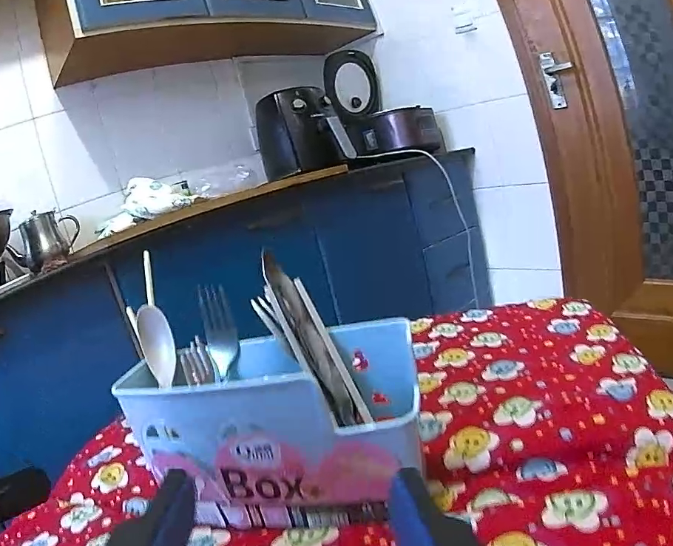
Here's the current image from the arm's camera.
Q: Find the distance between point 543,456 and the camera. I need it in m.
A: 0.273 m
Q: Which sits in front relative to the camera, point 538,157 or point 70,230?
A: point 70,230
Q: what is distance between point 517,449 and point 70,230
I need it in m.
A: 1.136 m
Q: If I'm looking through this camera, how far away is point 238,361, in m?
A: 0.304 m
